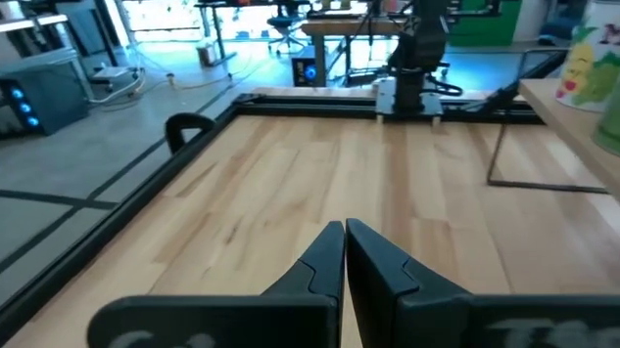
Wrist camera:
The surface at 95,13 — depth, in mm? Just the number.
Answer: 3632
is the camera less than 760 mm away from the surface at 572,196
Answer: yes
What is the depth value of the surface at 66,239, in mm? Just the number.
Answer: 1611
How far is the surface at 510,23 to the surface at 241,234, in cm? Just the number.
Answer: 443
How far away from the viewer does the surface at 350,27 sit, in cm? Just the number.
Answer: 172
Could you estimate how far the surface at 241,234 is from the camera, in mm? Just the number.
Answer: 390
